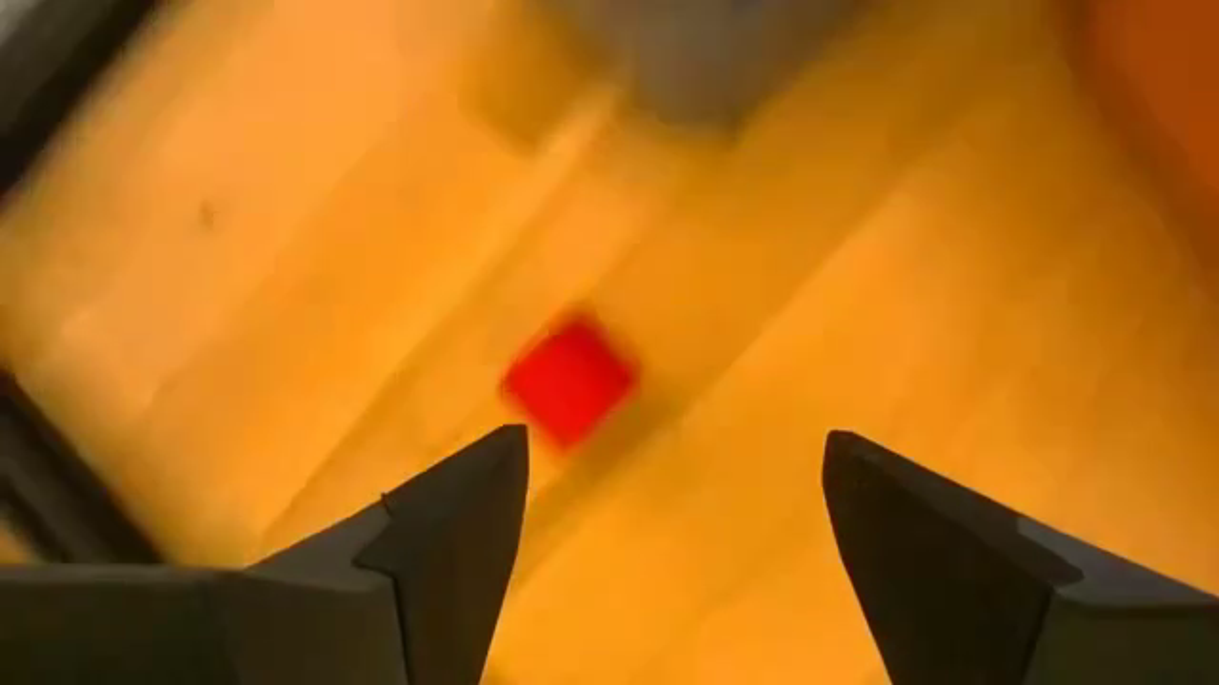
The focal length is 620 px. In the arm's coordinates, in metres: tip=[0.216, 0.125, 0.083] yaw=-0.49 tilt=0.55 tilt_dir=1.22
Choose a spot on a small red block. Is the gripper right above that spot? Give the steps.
Small red block: pixel (568, 377)
Spot straight below the gripper: (673, 460)
Offset right in the image: about -0.034 m
Offset up in the image: about 0.027 m
Image right, in the arm's axes = (cos(yaw), sin(yaw)) = (cos(-0.49), sin(-0.49)) = (0.882, -0.471)
Image up, in the arm's axes = (-sin(yaw), cos(yaw)) = (0.471, 0.882)
Move = offset right * image right + offset up * image up = -0.034 * (0.882, -0.471) + 0.027 * (0.471, 0.882) = (-0.017, 0.040) m
Goal = tip + move = (0.216, 0.125) + (-0.017, 0.040) = (0.199, 0.165) m
Length of the move = sqrt((-0.017)^2 + 0.040^2) = 0.043 m
Lined up (within 0.02 m)? 0.043 >= 0.02, so no
